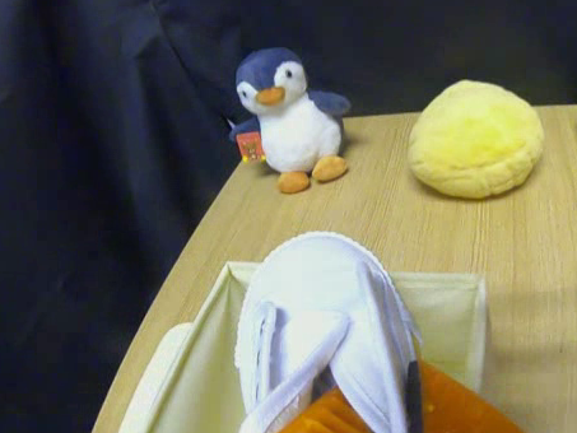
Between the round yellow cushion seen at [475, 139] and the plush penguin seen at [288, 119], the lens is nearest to the round yellow cushion.
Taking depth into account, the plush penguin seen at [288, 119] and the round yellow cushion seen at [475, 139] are 26.5 centimeters apart.
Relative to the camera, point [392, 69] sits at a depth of 75.8 centimeters.
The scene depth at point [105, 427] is 44.0 centimeters.
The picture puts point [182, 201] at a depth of 104.7 centimeters.
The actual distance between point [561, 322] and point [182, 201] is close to 90.7 centimeters.
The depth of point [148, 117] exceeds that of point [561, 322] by 58.3 centimeters.
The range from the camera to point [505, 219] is 44.5 centimeters.
